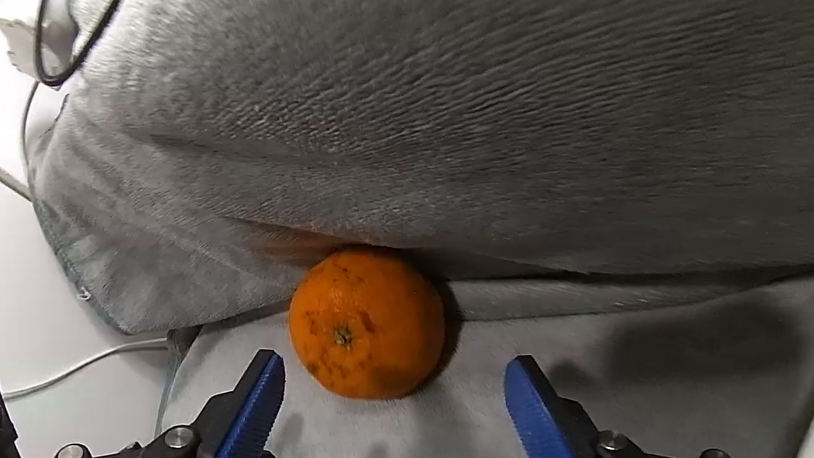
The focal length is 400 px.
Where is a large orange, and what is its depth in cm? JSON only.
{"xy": [363, 319], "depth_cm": 16.2}
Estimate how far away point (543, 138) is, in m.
0.079
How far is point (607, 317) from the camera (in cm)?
14.9
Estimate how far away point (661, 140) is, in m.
0.069
